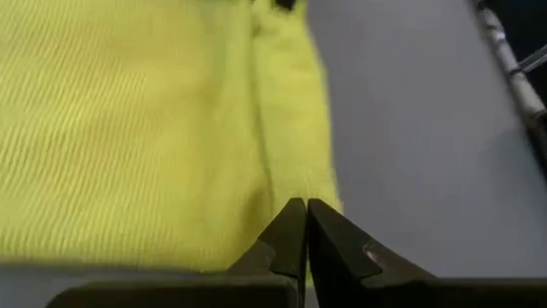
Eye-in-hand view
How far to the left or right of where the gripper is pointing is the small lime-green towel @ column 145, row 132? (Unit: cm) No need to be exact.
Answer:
left 7 cm
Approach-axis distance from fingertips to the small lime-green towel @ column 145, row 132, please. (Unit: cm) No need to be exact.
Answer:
4 cm
